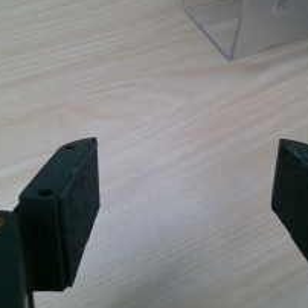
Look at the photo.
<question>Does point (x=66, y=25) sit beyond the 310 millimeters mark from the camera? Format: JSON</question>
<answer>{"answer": false}</answer>
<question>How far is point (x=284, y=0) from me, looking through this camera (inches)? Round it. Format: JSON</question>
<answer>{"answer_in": 7}</answer>
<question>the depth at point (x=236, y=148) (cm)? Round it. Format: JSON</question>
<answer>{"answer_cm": 17}</answer>
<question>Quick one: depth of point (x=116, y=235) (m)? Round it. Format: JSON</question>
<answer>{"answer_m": 0.15}</answer>
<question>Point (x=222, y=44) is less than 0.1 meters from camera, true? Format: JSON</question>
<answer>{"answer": false}</answer>
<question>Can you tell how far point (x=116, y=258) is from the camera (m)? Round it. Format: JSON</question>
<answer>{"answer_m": 0.14}</answer>
